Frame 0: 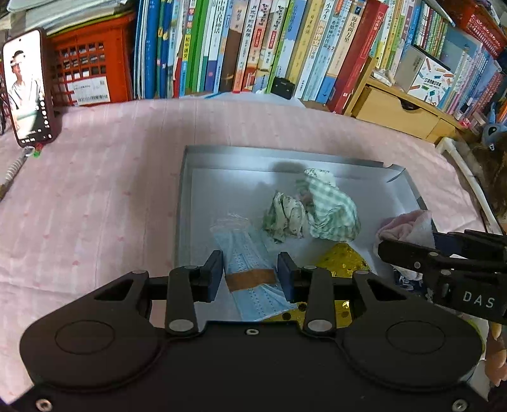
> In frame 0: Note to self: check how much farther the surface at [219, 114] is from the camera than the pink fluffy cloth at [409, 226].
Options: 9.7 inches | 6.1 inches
6.1 inches
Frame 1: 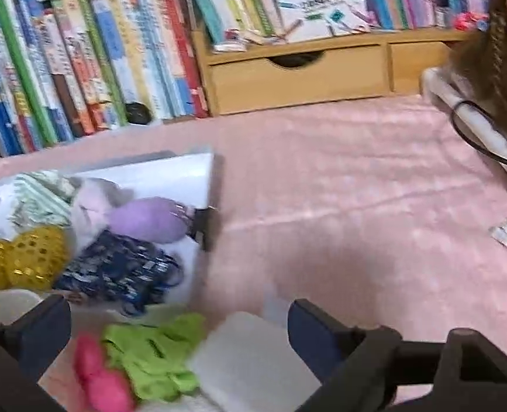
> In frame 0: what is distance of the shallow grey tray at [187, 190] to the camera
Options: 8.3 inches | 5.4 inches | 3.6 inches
8.3 inches
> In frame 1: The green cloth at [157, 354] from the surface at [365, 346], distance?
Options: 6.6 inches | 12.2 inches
6.6 inches
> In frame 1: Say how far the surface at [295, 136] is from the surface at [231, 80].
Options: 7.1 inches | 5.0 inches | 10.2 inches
5.0 inches
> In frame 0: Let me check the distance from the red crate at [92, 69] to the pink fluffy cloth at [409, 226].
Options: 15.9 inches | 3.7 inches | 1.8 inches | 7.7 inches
15.9 inches
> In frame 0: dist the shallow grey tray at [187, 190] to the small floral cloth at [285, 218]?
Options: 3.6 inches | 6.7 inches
3.6 inches
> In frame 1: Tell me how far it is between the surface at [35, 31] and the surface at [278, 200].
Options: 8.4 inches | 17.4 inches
17.4 inches
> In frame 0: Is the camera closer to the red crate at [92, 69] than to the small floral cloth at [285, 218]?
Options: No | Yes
No
